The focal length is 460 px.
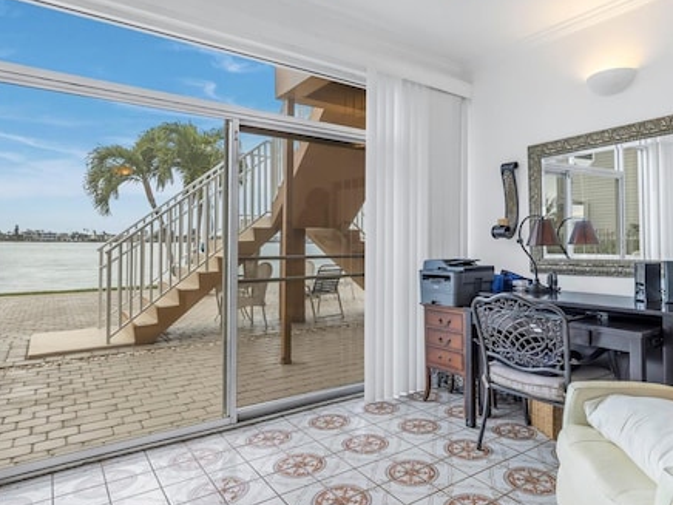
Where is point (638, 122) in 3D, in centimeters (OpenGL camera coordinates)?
(188, 81, -267)

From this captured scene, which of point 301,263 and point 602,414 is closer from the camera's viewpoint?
point 602,414

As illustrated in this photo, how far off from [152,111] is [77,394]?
1.69 metres

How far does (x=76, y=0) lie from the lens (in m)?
2.46

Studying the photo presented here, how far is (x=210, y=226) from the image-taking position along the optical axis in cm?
302

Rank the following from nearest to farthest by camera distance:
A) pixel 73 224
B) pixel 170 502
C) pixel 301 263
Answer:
pixel 170 502
pixel 73 224
pixel 301 263

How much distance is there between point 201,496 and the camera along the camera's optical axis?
220 centimetres

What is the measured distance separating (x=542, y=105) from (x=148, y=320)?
3.06 metres

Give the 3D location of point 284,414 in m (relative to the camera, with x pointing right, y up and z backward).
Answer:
(-0.32, -1.07, -3.17)

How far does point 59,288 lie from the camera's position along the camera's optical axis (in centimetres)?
262

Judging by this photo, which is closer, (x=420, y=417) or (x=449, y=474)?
(x=449, y=474)

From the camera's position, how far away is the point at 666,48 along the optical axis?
2.53 meters

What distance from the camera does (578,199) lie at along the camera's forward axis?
3.04 meters

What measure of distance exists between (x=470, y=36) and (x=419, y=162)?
3.31 feet

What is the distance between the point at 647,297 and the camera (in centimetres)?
235

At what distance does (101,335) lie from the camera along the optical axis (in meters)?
2.85

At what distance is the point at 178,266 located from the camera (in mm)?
3039

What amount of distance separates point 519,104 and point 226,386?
9.56 feet

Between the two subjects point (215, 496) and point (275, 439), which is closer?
point (215, 496)

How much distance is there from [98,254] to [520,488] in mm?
2471

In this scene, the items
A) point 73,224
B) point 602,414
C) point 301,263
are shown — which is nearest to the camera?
point 602,414

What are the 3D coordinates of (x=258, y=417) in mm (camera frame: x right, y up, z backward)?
(-487, -1068, -3134)

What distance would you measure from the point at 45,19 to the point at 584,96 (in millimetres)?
3183
